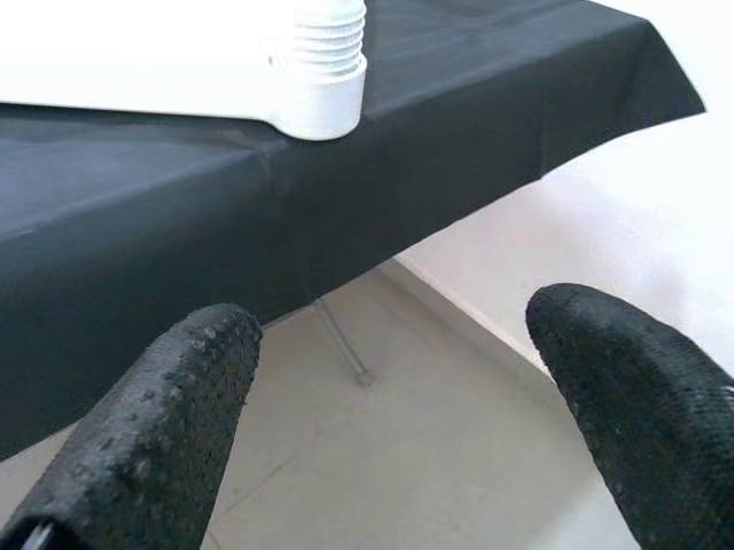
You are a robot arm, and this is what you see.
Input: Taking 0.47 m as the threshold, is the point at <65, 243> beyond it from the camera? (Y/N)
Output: N
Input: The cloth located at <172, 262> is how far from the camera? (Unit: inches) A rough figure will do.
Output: The depth is 10 in.
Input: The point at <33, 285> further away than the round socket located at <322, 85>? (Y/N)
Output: N
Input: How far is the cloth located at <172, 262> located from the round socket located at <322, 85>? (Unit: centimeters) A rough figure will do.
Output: Roughly 13 cm in a straight line.
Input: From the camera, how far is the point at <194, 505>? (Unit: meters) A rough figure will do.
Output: That's 0.07 m.
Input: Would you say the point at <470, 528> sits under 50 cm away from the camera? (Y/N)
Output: N
